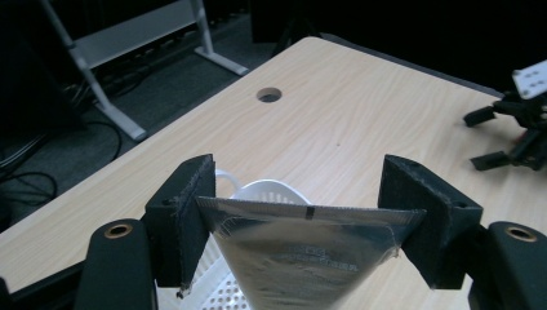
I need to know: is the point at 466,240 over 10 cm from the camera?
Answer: nope
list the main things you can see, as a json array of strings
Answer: ["black gripper fingers", "shiny greyish pouch", "white basket", "light wood table", "black robot gripper at the right", "metal stand legs", "black cables", "dark carpet"]
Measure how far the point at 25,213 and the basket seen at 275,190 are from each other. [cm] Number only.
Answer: 139.8
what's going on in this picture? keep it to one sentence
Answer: a black robot gripper is holding a shiny greyish pouch by its top edge over a white basket on a light wood table.
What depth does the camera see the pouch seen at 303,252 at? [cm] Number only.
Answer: 7.5
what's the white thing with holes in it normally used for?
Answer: holding or carrying things
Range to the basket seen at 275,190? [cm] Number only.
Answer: 28.8
